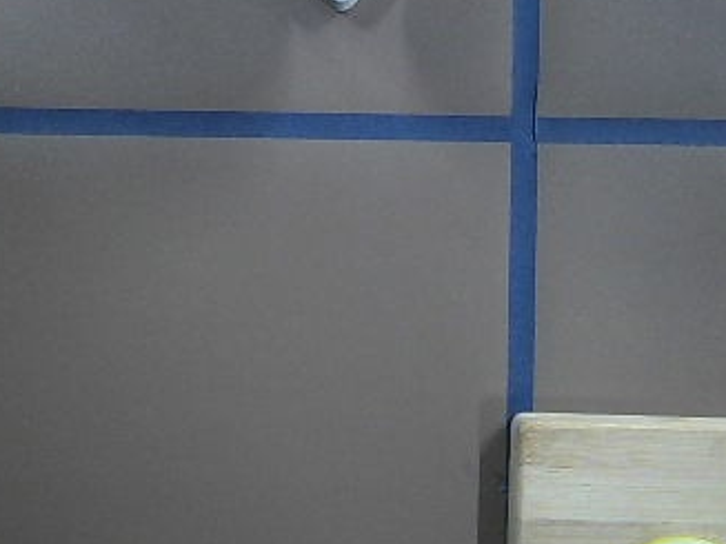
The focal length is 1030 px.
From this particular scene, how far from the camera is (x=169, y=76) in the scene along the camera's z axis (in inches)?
15.30

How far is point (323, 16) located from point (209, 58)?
0.046 m

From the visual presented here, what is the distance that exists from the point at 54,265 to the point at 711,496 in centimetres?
25.5

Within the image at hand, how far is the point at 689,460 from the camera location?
374mm

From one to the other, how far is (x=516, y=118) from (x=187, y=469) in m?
0.180

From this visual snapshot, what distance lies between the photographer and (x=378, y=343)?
1.269 feet

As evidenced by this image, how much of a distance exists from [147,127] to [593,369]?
0.190m

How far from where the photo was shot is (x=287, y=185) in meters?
0.388

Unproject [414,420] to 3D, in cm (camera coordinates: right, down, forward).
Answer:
(1.9, 5.5, 38.6)

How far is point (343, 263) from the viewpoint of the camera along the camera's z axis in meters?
0.387

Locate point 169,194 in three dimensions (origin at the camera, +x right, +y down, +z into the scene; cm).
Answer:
(-7.3, -2.9, 38.8)

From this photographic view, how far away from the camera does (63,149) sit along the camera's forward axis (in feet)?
1.273

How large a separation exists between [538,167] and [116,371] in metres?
0.176

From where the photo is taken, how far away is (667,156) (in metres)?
0.388

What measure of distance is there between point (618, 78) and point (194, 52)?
0.526 ft

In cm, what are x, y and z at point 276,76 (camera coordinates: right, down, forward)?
(-3.3, -7.4, 38.9)

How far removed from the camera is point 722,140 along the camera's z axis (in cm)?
38.9

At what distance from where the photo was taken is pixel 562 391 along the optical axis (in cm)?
38.6
